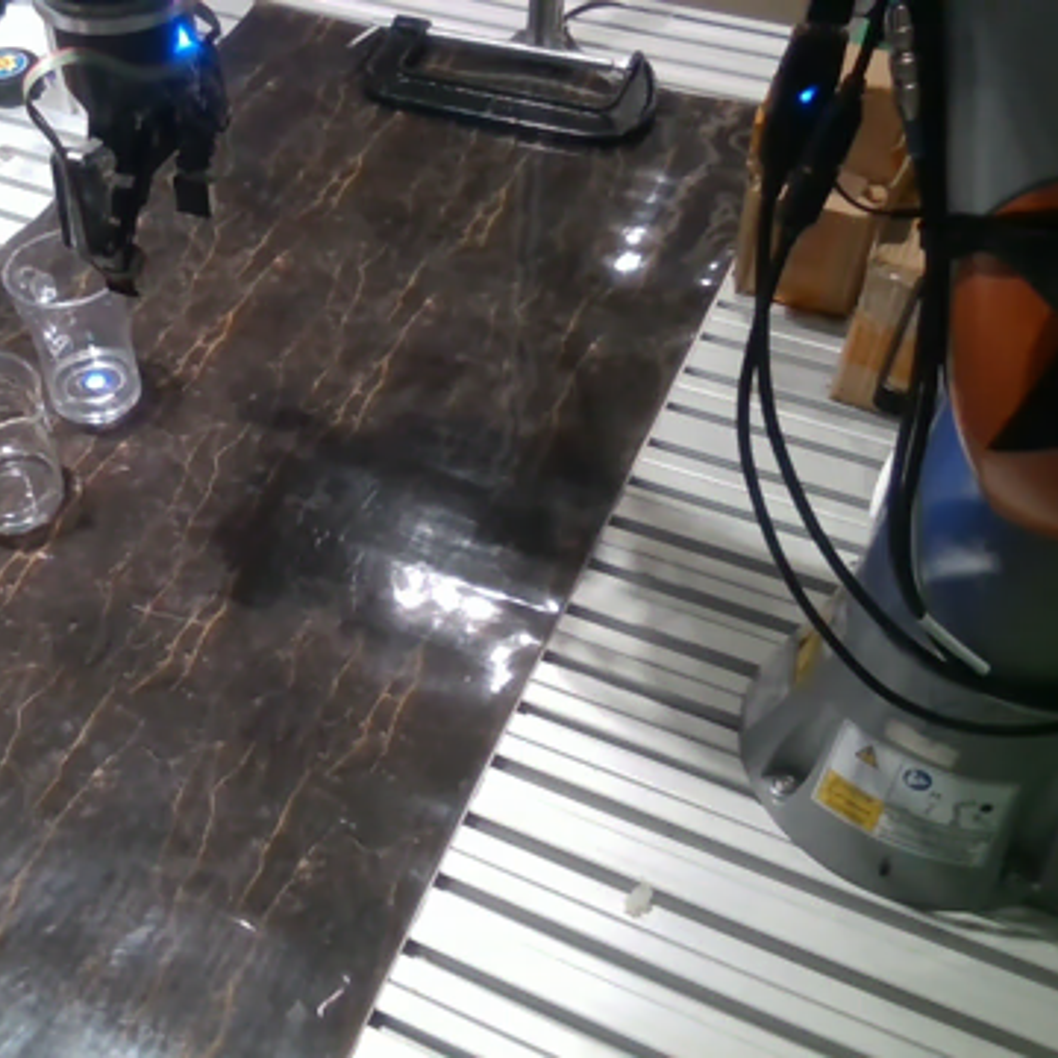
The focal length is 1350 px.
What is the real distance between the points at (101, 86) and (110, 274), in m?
0.113
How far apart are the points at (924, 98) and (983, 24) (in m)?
0.044
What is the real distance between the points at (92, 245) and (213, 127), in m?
0.134
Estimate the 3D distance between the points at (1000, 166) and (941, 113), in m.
0.033
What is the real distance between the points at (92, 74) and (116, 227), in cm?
8.7
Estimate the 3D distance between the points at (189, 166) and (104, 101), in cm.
11.9
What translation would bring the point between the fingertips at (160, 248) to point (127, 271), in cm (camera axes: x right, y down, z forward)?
-1.3, 2.3, -4.5
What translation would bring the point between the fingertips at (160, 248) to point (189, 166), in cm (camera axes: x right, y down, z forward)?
1.8, -5.1, 0.1
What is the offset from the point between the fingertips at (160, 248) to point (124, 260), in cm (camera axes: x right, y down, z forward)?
-1.4, 1.7, -5.1
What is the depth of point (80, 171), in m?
0.725
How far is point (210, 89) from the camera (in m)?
0.810
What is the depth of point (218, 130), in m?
0.834
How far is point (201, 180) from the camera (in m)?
0.844
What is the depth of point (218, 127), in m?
0.833
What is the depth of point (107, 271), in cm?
79.1
